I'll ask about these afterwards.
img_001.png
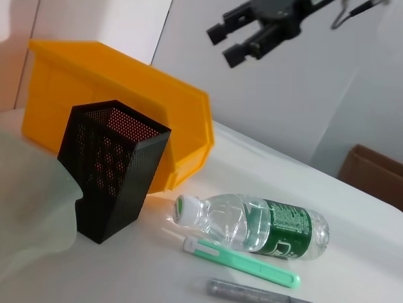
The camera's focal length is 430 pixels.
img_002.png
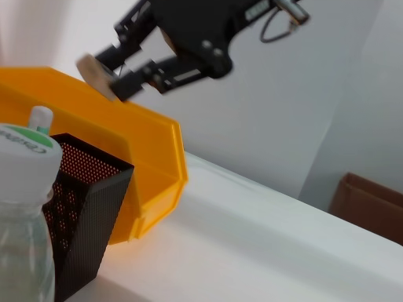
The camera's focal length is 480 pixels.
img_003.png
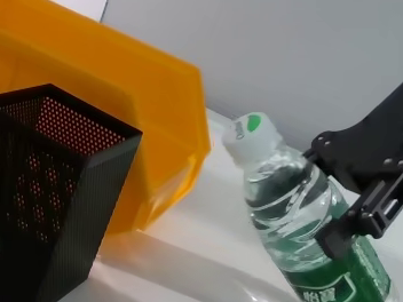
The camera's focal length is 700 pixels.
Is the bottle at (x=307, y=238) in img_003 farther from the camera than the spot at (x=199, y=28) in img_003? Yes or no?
No.
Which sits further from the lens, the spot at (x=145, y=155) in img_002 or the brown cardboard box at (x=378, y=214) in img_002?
The brown cardboard box at (x=378, y=214) in img_002.
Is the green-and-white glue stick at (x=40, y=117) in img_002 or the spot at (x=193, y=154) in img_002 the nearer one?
The green-and-white glue stick at (x=40, y=117) in img_002.
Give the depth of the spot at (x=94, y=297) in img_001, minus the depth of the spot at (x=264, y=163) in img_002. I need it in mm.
-550 mm.
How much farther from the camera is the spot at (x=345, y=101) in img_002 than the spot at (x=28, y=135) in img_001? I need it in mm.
2233 mm.
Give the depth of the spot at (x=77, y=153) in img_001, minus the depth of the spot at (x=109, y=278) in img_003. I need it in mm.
-74 mm.
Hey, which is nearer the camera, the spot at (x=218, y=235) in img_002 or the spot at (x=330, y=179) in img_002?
The spot at (x=218, y=235) in img_002.
